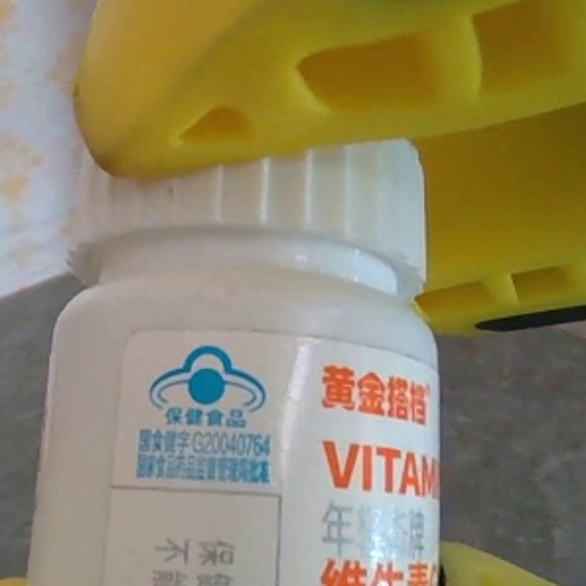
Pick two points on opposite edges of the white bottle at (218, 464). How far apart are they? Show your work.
Actual size ≈ 3.9 cm
Endpoints: (42, 464), (439, 464)
Size in the image = 439 - 42 = 397 px
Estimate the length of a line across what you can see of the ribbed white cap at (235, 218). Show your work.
Actual size ≈ 3.7 cm
Endpoints: (75, 218), (423, 218)
Size in the image = 423 - 75 = 348 px
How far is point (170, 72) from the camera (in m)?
0.067
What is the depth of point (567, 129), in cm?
9.8
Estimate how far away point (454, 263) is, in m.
0.097
